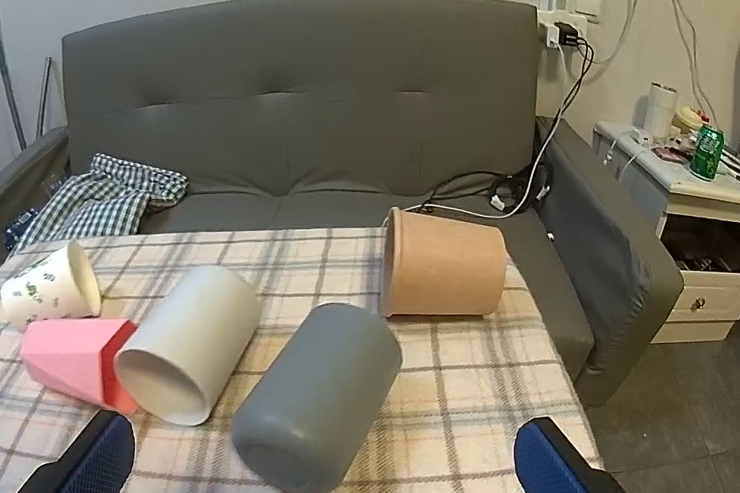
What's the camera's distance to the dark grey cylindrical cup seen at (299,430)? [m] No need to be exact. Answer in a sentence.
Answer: It's roughly 0.22 m from the lens.
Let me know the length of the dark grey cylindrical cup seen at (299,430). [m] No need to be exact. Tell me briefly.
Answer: 0.12 m, roughly.
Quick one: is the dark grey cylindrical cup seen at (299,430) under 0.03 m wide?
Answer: no
